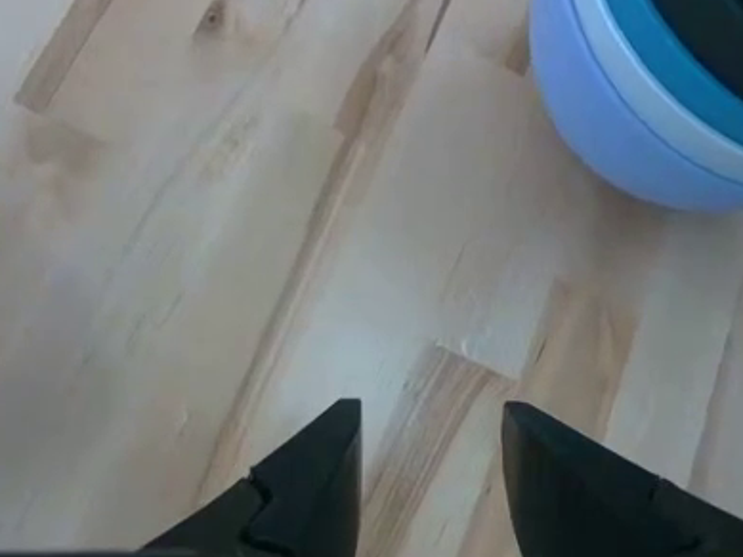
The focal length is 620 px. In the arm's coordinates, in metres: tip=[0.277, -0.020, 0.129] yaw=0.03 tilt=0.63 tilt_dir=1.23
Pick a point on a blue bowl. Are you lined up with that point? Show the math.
Blue bowl: at (659, 134)
Spot straight below the gripper: (320, 449)
Offset right in the image: about 0.086 m
Offset up in the image: about 0.090 m
Image right, in the arm's axes = (cos(yaw), sin(yaw)) = (cos(0.03), sin(0.03)) = (1.000, 0.030)
Image up, in the arm's axes = (-sin(yaw), cos(yaw)) = (-0.030, 1.000)
Move = offset right * image right + offset up * image up = 0.086 * (1.000, 0.030) + 0.090 * (-0.030, 1.000) = (0.083, 0.093) m
New position = tip + move = (0.277, -0.020) + (0.083, 0.093) = (0.360, 0.073) m
Distance to move = sqrt(0.083^2 + 0.093^2) = 0.125 m
Lined up (within 0.02 m)? 0.125 >= 0.02, so no
